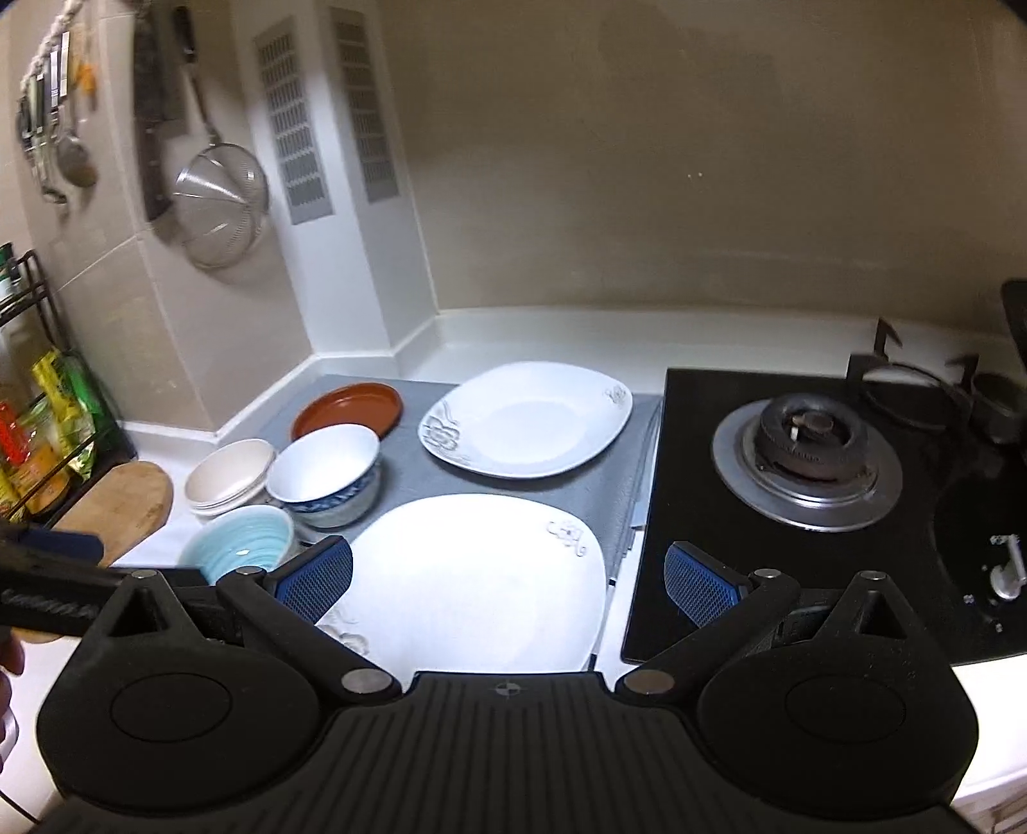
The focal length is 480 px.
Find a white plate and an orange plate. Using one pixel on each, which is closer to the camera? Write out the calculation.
White plate: at (522, 418), depth: about 53.5 cm
Orange plate: at (365, 403), depth: about 61.6 cm
Depths: 53.5 < 61.6
Answer: white plate
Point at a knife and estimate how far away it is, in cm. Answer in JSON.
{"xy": [147, 160], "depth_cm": 35.3}
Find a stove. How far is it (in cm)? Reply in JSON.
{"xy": [818, 479], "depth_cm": 35.9}
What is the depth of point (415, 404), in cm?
60.1
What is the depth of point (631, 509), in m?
0.385
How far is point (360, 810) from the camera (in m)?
0.034
